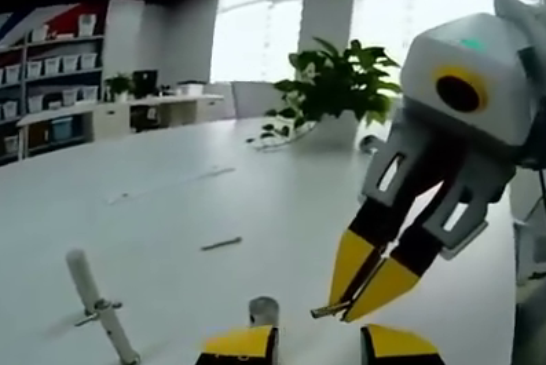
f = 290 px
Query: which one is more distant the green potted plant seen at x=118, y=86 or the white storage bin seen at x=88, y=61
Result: The white storage bin is further away.
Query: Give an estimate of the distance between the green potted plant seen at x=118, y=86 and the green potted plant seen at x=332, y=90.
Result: Roughly 295.1cm.
